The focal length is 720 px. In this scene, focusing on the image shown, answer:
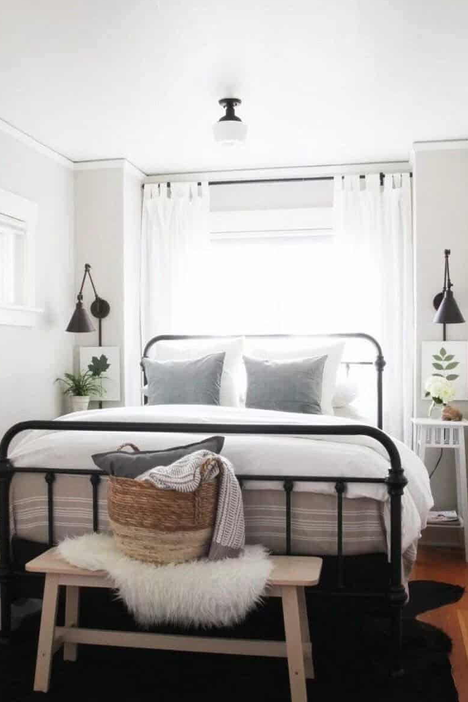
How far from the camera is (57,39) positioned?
282cm

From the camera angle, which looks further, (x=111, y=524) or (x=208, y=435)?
(x=208, y=435)

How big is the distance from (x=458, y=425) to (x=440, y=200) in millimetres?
1353

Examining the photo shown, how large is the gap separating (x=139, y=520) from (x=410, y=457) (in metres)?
1.22

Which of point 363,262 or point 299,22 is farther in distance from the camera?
point 363,262

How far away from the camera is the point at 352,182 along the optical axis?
4730mm

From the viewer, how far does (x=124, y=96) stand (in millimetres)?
3459

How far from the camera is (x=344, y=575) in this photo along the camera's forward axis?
2.42 metres

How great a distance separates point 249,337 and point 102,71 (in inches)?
81.2

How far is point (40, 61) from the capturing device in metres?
3.03

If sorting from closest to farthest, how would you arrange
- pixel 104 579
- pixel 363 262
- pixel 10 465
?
pixel 104 579, pixel 10 465, pixel 363 262

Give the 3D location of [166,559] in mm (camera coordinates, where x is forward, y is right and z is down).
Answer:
(2143, -203, 629)

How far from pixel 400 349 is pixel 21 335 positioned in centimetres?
231

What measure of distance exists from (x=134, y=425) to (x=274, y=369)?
147 centimetres

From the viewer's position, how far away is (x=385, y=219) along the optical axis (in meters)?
4.65

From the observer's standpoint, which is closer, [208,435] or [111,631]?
[111,631]

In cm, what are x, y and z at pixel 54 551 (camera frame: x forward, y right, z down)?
(237, -60, 67)

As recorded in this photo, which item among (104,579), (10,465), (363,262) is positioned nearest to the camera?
(104,579)

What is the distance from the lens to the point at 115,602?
3042 millimetres

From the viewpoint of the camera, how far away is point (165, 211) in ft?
16.3

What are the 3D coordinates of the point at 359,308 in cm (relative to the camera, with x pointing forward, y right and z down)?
(464, 81, -28)

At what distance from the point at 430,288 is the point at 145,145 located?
1.91 m

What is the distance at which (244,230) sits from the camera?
4.97 m
